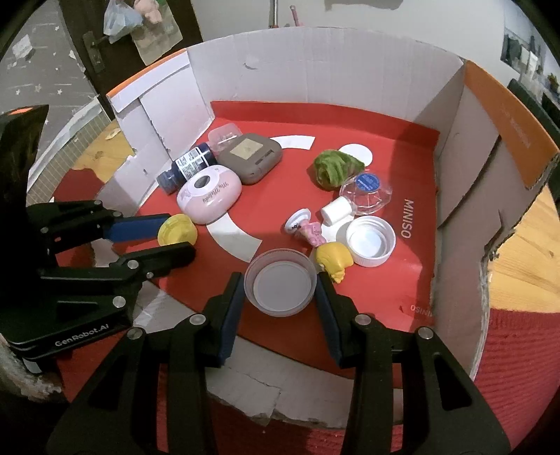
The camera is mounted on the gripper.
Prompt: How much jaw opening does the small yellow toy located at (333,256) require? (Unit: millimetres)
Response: 18 mm

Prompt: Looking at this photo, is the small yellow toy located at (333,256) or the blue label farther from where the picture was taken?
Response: the blue label

